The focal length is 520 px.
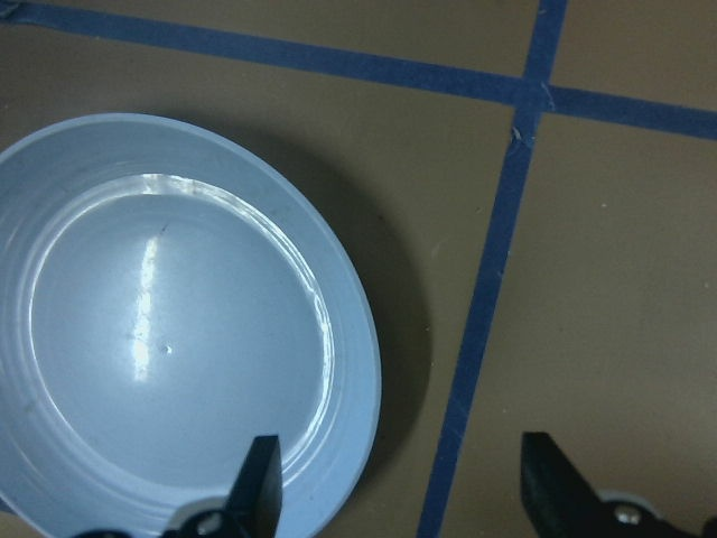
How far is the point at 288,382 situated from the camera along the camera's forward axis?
22.8cm

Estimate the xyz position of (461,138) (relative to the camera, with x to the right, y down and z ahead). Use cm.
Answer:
(3.9, -5.1, 20.3)

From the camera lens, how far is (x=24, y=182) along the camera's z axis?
0.22 metres

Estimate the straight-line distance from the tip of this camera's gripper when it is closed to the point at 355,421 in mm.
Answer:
52

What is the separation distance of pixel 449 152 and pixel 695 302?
0.11m

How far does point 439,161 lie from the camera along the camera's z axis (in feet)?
0.68

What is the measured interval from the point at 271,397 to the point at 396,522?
8.1cm

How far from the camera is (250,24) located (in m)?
0.21

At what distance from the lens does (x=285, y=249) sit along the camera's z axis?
0.704ft

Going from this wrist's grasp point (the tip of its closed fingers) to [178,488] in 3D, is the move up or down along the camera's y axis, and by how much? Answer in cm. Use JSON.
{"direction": "down", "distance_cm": 4.7}

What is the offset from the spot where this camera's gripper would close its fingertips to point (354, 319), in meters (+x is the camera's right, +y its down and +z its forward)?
(-0.014, -0.038, 0.040)

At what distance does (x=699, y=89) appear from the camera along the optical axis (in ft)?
0.62

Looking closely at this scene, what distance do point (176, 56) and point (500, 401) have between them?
0.20 metres

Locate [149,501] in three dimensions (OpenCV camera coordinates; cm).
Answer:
(-10.1, 11.2, 25.0)

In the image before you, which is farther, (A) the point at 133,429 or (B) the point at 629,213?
(A) the point at 133,429

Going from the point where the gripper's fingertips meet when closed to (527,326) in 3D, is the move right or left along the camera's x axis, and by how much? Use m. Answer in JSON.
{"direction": "right", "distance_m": 0.056}

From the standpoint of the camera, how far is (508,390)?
0.22 meters

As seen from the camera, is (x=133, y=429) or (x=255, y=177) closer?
(x=255, y=177)

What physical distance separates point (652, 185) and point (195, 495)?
239 millimetres

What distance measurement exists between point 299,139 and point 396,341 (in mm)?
93

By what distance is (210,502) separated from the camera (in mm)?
246

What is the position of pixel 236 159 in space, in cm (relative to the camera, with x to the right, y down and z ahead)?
(-4.6, -4.1, 19.5)

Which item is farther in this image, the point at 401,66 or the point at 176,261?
the point at 176,261

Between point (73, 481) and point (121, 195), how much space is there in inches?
5.54

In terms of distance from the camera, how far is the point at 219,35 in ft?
0.69
